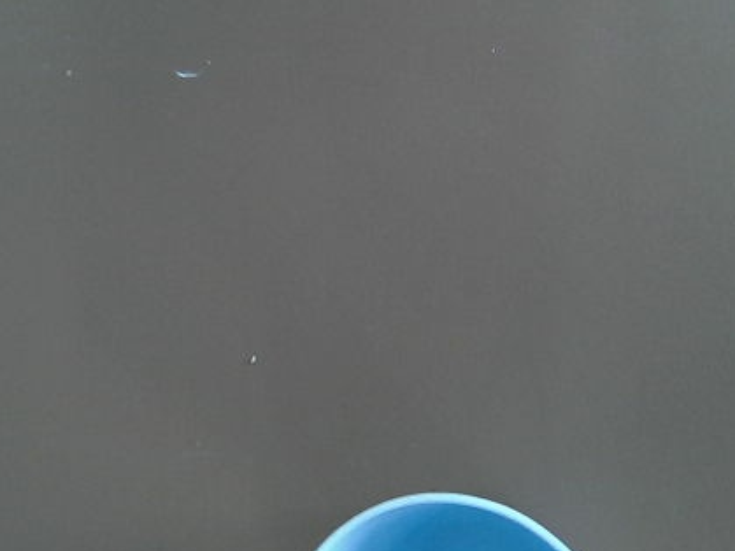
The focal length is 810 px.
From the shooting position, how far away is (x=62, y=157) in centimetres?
31.6

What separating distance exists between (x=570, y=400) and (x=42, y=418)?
190mm

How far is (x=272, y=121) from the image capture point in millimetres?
297

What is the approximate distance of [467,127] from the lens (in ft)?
0.92

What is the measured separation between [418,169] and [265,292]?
69 mm

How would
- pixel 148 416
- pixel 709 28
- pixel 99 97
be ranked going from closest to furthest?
pixel 709 28, pixel 148 416, pixel 99 97

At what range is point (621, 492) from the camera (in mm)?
250

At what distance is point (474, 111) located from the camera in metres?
0.28

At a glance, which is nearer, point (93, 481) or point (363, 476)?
point (363, 476)

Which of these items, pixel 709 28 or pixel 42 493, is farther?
pixel 42 493

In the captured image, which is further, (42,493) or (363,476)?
(42,493)

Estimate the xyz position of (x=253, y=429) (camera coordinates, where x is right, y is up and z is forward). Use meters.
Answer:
(-0.039, -0.053, 0.279)

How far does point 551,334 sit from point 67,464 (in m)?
0.18

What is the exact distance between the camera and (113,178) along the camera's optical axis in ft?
1.01

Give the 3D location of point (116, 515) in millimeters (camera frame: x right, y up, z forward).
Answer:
(-89, -85, 285)

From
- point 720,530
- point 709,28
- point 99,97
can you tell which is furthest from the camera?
point 99,97

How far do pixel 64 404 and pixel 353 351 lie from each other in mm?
112

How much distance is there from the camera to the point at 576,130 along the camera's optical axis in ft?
0.89

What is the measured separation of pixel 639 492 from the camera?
0.816ft

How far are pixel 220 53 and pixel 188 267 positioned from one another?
8.3 cm

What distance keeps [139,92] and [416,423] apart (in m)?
0.17

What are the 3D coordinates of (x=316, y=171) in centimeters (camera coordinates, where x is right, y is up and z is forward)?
(-1.8, 3.7, 29.0)

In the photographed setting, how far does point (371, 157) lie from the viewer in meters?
0.29
